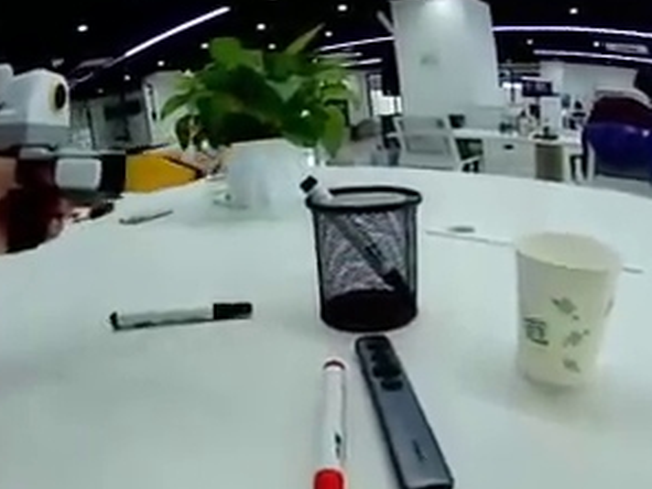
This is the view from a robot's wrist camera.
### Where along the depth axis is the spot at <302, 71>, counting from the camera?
0.801 meters

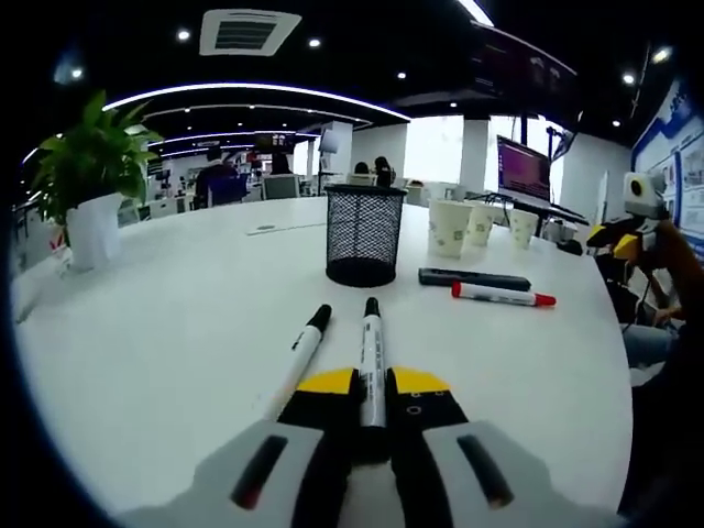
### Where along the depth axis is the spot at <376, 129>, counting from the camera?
5.442 meters

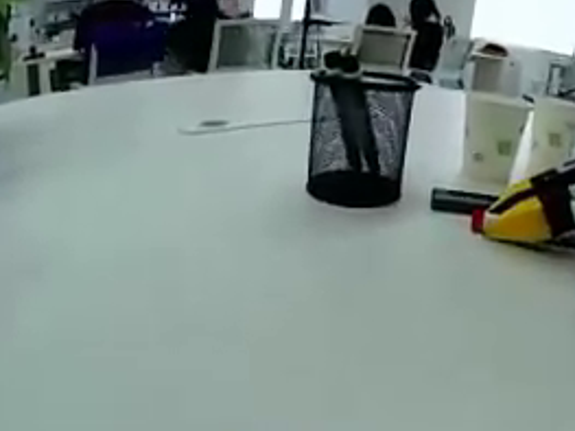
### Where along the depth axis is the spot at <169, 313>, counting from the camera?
0.233 meters

